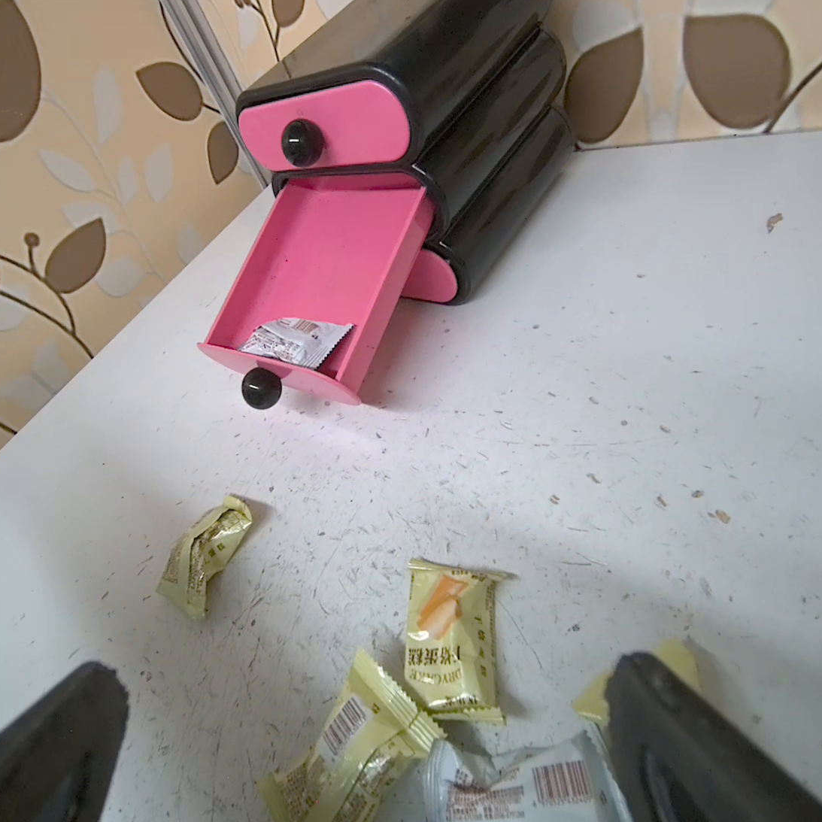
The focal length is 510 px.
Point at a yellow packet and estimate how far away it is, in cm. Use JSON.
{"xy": [451, 596], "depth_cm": 25.5}
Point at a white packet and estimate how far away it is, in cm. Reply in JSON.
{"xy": [532, 806], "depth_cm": 19.5}
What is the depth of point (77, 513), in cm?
47.0
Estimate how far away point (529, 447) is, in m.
0.31
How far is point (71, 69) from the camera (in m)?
0.64
